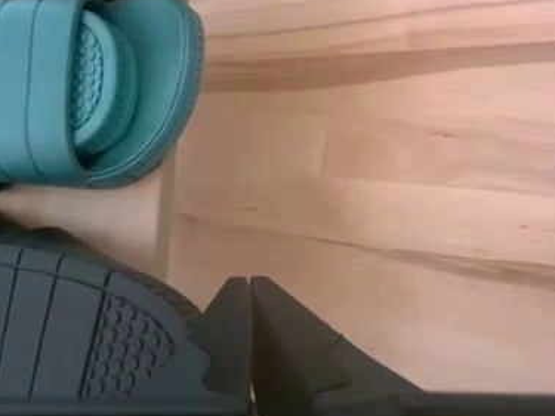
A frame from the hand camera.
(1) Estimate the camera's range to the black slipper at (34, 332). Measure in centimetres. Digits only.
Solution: 19.7
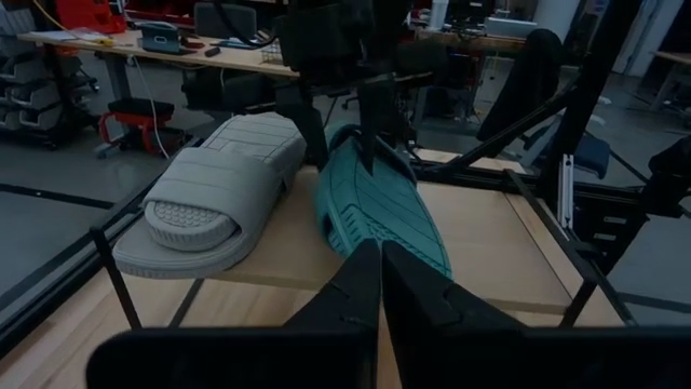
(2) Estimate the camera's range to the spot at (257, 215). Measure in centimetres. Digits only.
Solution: 32.4
